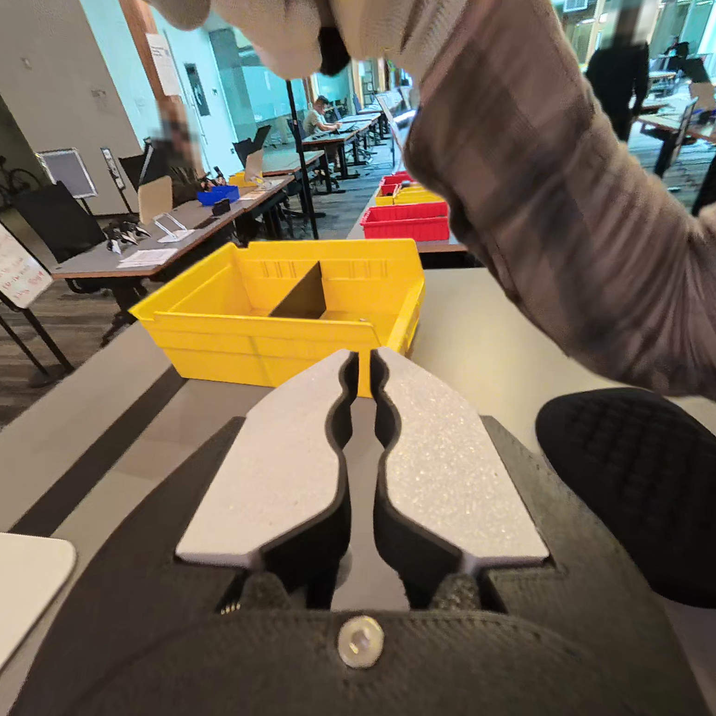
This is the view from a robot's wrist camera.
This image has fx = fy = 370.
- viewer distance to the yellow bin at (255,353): 40.4 cm.
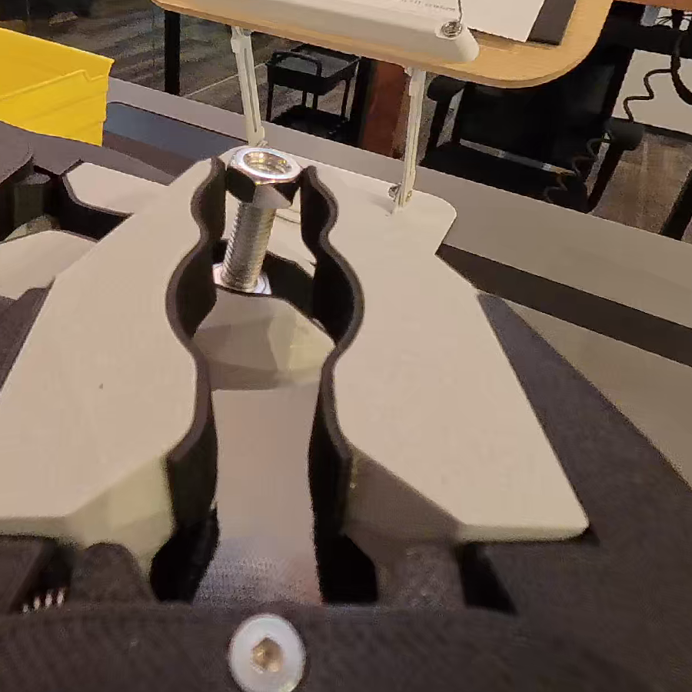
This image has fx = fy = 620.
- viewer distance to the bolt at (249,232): 14.3 cm.
